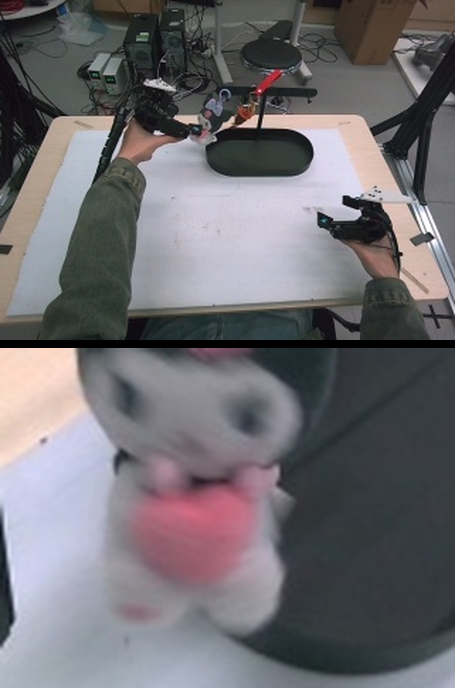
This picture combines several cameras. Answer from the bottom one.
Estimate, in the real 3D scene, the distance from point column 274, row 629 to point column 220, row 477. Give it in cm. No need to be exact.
It's about 7 cm.

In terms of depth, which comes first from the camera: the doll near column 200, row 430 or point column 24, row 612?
The doll near column 200, row 430 is the nearer one.

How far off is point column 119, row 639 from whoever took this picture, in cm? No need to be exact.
27 cm from the camera.

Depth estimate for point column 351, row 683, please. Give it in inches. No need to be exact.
It's 10 in away.

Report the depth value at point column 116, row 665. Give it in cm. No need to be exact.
26 cm from the camera.

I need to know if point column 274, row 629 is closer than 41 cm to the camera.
yes

